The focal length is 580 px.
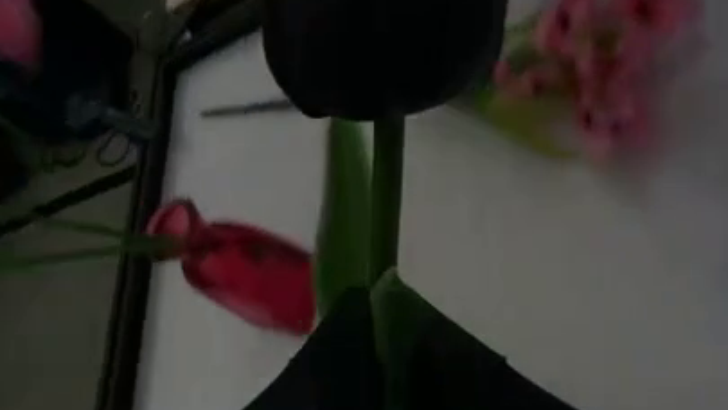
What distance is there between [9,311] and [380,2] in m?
2.471

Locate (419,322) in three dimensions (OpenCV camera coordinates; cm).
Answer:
(0.8, 1.8, 8.9)

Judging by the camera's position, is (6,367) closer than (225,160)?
No

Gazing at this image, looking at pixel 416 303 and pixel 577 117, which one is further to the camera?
pixel 577 117

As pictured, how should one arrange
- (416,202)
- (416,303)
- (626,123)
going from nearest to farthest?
(416,303)
(626,123)
(416,202)

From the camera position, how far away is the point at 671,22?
0.961 feet

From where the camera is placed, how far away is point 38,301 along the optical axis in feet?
6.703

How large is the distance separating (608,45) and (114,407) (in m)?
0.389

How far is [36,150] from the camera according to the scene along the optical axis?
249.4cm

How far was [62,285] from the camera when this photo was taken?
2012mm

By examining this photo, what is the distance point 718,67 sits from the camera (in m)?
0.304

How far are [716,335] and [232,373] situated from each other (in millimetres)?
273

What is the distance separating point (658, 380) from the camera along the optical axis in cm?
25.8

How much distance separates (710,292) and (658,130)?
0.288 feet

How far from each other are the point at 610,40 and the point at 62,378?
6.475ft

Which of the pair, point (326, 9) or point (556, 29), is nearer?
point (326, 9)

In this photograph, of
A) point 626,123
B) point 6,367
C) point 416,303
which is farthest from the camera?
point 6,367

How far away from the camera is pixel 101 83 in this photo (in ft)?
7.315

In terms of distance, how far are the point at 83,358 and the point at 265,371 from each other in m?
1.696

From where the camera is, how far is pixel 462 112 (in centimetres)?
37.3

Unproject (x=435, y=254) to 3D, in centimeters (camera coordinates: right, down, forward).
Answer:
(4.1, 2.9, 34.0)

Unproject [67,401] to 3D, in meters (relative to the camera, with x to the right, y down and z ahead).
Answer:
(-0.929, 0.616, 1.752)

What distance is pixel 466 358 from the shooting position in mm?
76
